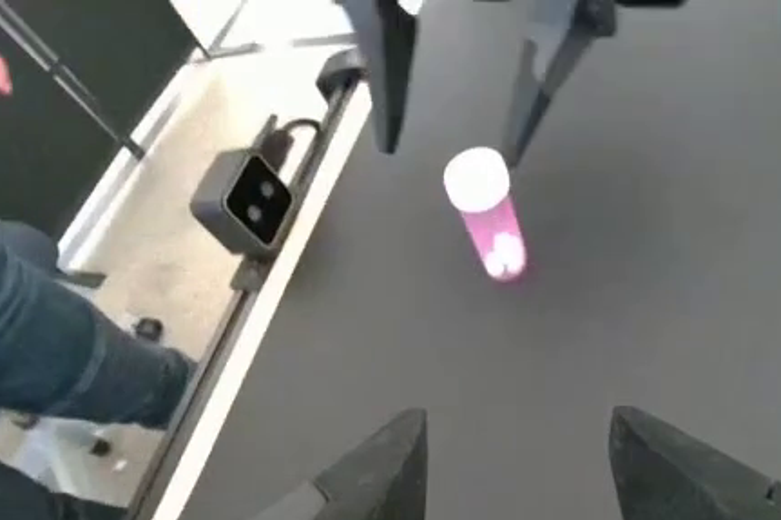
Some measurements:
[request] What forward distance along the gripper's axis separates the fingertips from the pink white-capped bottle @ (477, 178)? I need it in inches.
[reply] 6.2 inches.
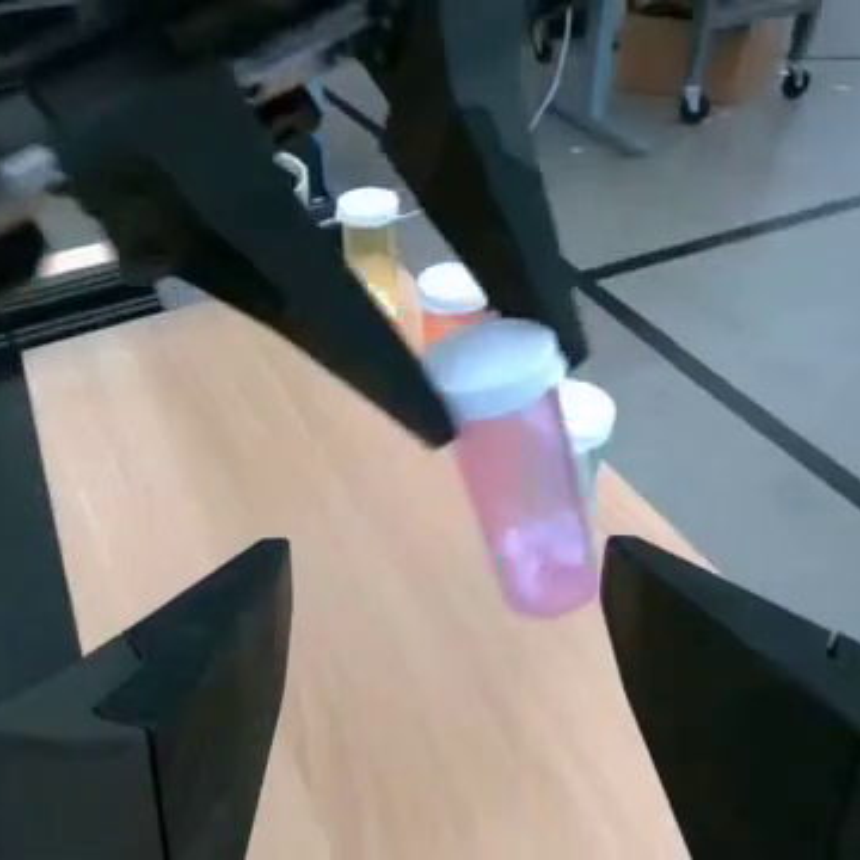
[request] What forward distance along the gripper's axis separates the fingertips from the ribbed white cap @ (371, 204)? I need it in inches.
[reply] 10.1 inches.
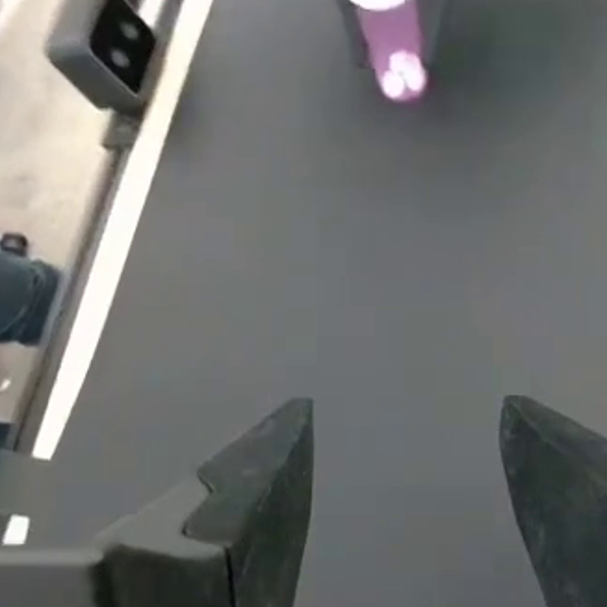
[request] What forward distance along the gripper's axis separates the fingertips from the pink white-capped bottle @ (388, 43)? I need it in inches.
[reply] 6.8 inches.
